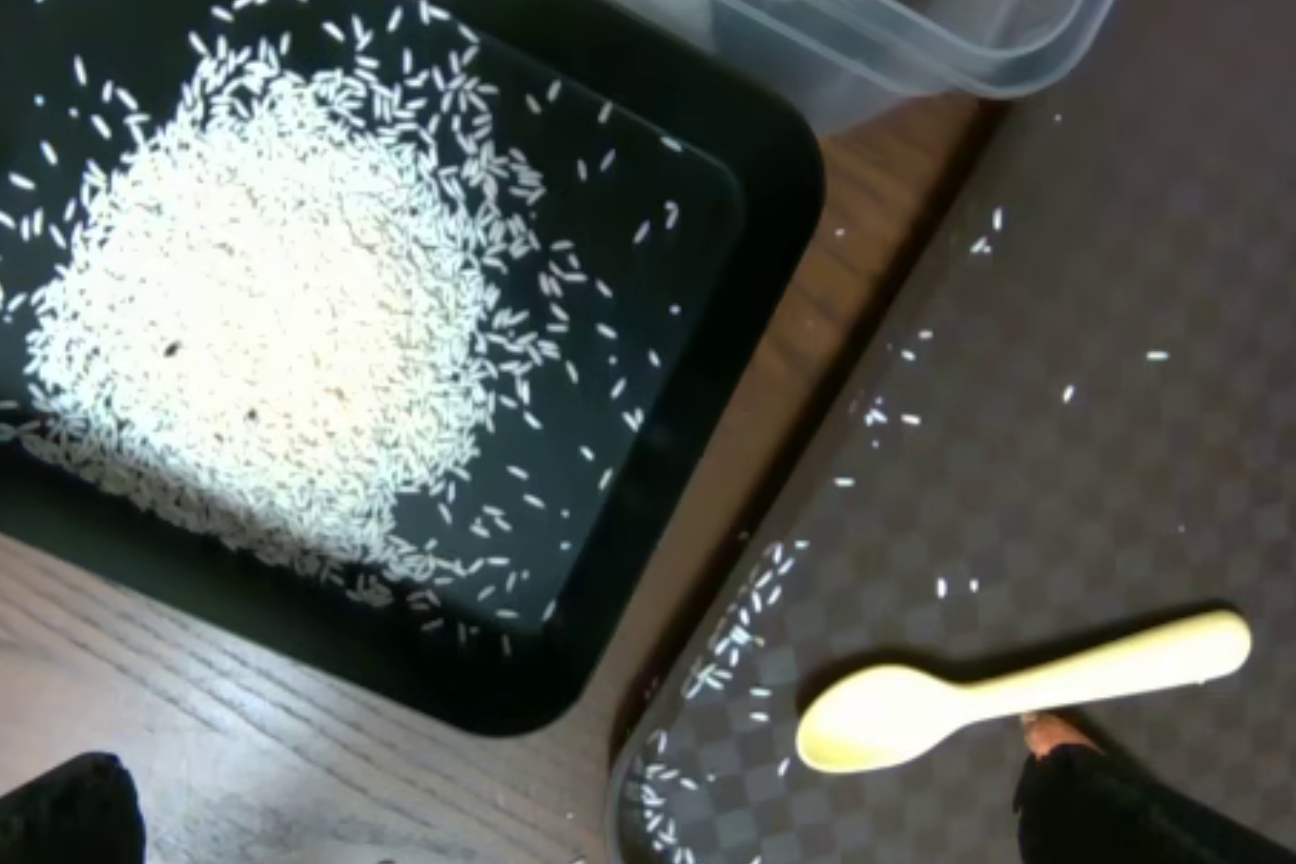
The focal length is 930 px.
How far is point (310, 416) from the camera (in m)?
0.272
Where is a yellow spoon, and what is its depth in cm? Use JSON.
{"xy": [882, 716], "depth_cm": 29.9}
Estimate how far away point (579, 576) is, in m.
0.285
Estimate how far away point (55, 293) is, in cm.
26.1
